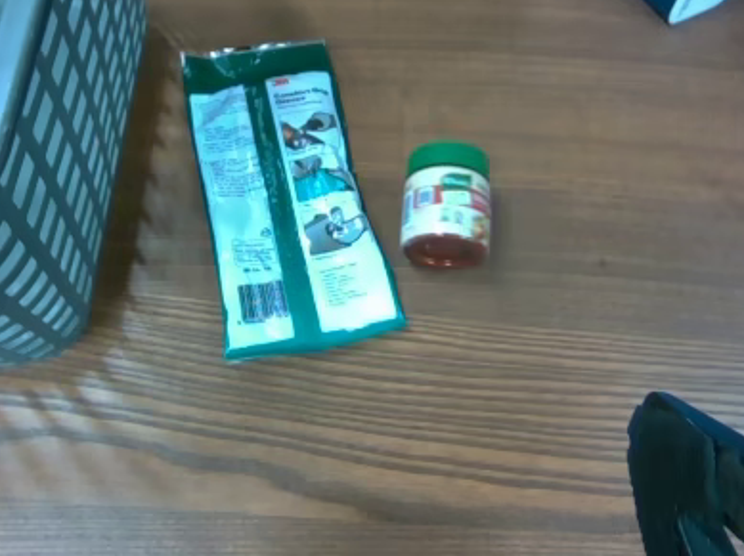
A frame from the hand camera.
In the direction the gripper is pointing, how far off is the teal packet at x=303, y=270 in m?

0.344 meters

What about the barcode at x=261, y=297, within 0.9 meters of the jaw tips? Write 1 for yes and 0 for no.

1

